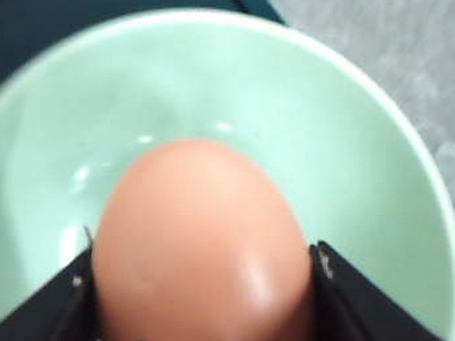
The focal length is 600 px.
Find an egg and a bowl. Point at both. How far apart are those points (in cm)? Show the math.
Egg: at (202, 271), depth ~ 9.5 cm
Bowl: at (31, 171), depth ~ 17.6 cm
Difference in the image plane ~ 5.2 cm
Depth difference = 17.6 - 9.5 = 8.1 cm
Straight-line distance = sqrt(difference in the image plane**2 + depth difference**2) = sqrt(5.2**2 + 8.1**2) = 9.6 cm
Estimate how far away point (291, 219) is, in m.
0.109
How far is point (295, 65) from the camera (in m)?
0.182
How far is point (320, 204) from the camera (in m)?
0.202
